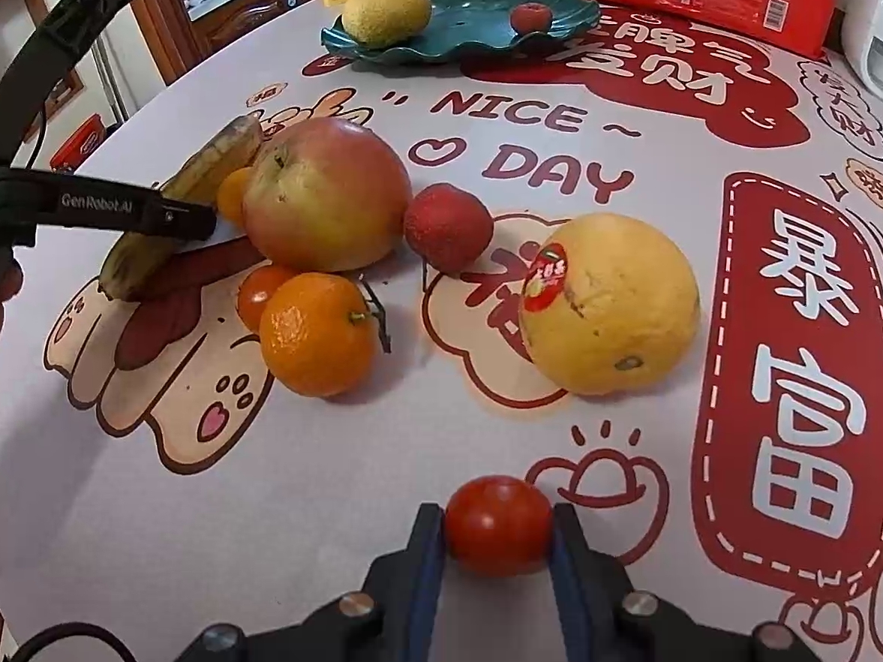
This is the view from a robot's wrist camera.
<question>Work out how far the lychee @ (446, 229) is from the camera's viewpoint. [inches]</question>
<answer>6.0 inches</answer>
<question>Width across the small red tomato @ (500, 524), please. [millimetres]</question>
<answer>27 millimetres</answer>
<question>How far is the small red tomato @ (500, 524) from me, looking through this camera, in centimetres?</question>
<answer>10.6 centimetres</answer>
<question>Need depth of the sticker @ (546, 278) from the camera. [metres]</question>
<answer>0.119 metres</answer>
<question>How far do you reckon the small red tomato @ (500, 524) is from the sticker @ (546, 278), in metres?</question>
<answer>0.064 metres</answer>
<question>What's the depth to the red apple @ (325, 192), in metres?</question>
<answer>0.135 metres</answer>
